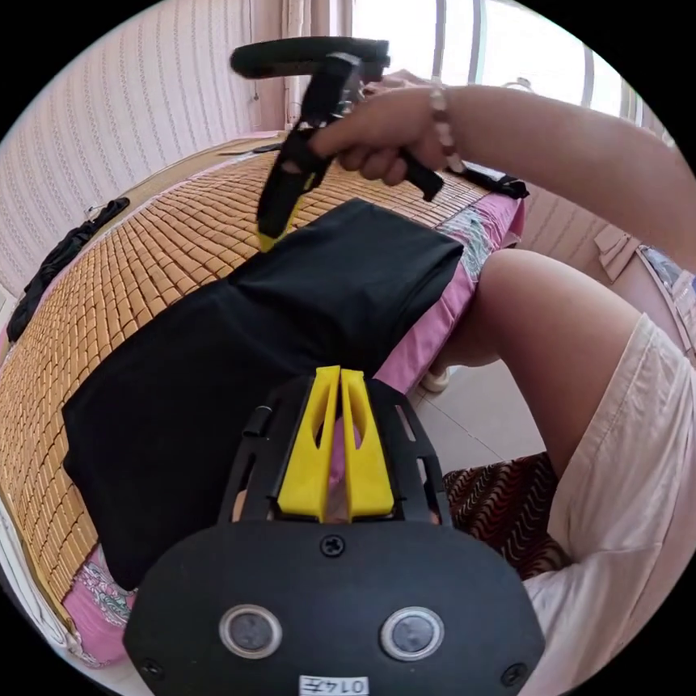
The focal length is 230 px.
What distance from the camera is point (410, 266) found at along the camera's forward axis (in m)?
0.29

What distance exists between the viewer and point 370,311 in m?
0.24

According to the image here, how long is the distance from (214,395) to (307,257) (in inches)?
7.96

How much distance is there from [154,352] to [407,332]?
0.942 feet

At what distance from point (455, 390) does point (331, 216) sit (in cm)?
77.7

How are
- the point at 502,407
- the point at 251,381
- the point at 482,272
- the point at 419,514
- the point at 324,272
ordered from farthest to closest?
the point at 502,407 → the point at 482,272 → the point at 324,272 → the point at 251,381 → the point at 419,514

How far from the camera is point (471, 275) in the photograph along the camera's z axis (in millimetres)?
348

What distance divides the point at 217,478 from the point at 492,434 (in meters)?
0.92

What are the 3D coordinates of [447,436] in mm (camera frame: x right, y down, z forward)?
(365, 313, 746)

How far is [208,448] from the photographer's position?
0.16 m

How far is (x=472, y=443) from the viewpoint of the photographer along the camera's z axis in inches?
28.65

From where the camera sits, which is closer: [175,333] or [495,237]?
[175,333]

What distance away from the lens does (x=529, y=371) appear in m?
0.26

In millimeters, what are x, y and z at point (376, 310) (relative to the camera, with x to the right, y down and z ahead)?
(31, -40, 245)

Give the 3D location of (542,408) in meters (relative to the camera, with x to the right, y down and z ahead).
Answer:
(0.264, 0.075, 0.235)

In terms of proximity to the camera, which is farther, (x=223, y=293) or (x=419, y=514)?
(x=223, y=293)

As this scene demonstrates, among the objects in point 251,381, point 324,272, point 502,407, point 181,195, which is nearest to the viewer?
point 251,381

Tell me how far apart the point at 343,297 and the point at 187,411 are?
196 millimetres

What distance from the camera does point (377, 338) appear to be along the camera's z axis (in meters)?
0.23

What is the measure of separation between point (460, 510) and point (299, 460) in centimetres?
51.1

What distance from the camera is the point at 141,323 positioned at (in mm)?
239

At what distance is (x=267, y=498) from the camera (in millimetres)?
57
